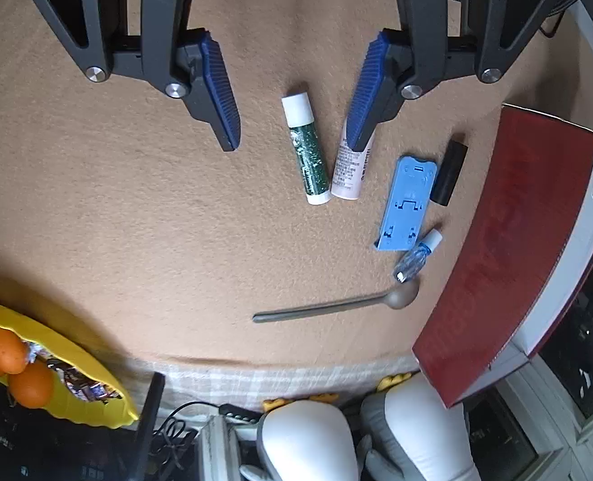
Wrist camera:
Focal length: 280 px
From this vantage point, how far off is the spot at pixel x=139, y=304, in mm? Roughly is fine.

about 213 mm

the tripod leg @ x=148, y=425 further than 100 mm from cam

yes

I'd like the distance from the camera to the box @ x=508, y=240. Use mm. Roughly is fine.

about 194 mm

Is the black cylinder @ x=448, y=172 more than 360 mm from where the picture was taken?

no

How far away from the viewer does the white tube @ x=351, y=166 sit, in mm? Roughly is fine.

about 166 mm

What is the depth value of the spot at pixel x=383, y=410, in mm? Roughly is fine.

about 342 mm

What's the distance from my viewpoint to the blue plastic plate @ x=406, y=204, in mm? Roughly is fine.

about 205 mm

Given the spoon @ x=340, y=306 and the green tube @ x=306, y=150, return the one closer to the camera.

the green tube

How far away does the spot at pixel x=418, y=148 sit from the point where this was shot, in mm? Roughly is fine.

about 189 mm

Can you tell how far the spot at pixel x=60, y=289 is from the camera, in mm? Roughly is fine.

about 189 mm

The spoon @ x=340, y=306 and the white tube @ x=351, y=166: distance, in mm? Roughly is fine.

about 137 mm

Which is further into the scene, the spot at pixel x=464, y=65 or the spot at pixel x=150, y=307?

the spot at pixel x=150, y=307

